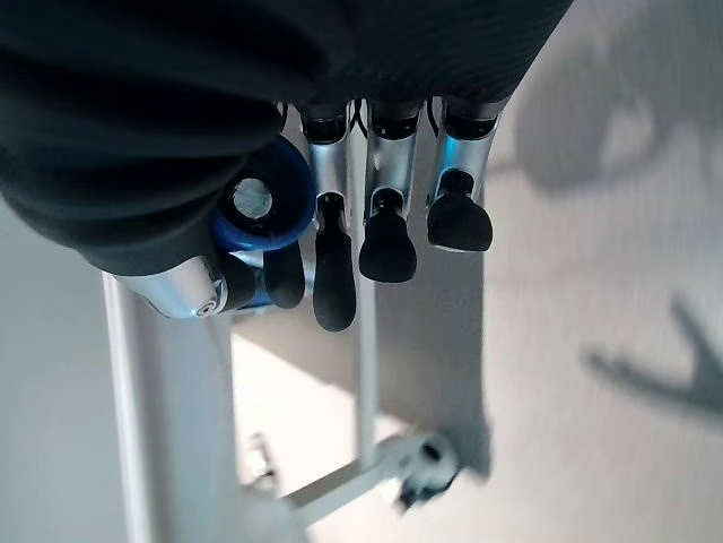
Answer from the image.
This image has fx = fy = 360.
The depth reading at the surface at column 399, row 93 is 78 millimetres.
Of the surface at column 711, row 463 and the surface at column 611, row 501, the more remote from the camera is the surface at column 611, row 501.
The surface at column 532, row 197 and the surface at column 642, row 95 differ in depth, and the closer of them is the surface at column 642, row 95.
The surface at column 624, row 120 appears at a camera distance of 428 millimetres.
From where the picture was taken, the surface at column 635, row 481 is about 486 millimetres away.
